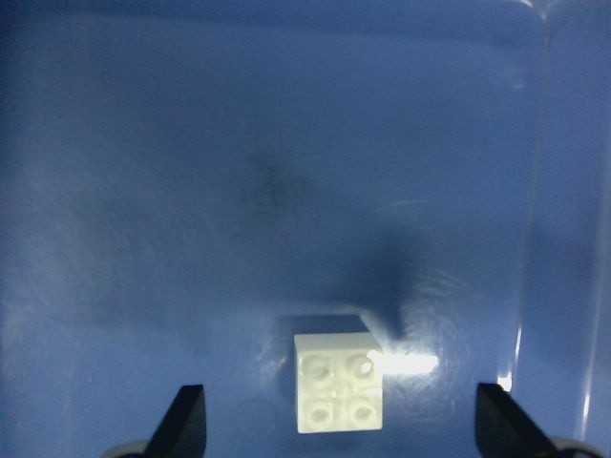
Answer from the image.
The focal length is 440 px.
Point (50,445) is how far from the camera? Answer: 18.0 centimeters.
how much further is point (464,375) than point (201,424) from the cam Answer: 5.3 centimeters.
Depth reading at point (360,364)? Answer: 16.8 centimeters.
Is point (416,72) more than 30 centimeters from where the picture was taken? Write 1 for yes and 0 for no. Answer: 0
Where along the depth axis is point (284,427), counting from the camera? Answer: 18.9 centimeters.
